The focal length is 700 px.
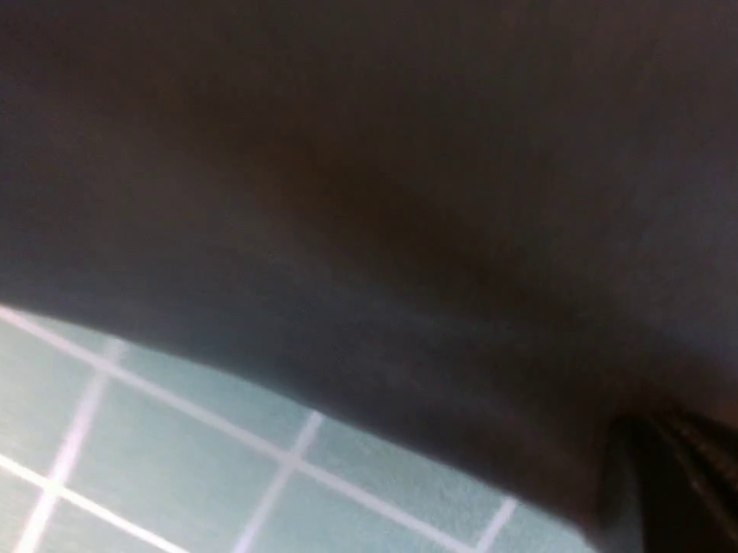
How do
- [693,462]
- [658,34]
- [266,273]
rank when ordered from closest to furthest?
[693,462] → [658,34] → [266,273]

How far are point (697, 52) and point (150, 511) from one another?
14.6 centimetres

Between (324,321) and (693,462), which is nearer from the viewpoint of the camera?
(693,462)

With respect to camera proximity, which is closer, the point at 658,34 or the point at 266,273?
the point at 658,34

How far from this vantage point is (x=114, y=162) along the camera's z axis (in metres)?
0.138

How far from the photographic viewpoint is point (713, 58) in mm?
116

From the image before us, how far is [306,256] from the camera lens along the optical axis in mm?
137

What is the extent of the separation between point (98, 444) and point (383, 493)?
64 mm

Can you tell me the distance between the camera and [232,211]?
13.7 centimetres

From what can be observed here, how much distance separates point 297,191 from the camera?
13.4 cm

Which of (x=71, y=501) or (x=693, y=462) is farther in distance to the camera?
(x=71, y=501)

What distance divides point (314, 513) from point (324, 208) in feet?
0.224

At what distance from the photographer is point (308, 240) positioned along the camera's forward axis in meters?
0.136

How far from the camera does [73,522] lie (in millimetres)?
166

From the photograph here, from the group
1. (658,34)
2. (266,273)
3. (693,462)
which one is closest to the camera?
(693,462)

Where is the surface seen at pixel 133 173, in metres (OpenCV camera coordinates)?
(-0.045, -0.020, 0.138)

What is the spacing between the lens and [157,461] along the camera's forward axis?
0.157 meters

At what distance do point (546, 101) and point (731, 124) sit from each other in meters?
0.032

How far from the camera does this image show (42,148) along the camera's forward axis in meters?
0.140

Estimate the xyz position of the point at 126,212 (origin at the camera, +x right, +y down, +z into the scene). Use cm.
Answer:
(-4.8, -1.3, 14.1)

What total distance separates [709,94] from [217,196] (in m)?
0.091

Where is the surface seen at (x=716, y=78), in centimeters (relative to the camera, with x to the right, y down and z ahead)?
(5.9, -3.4, 11.7)
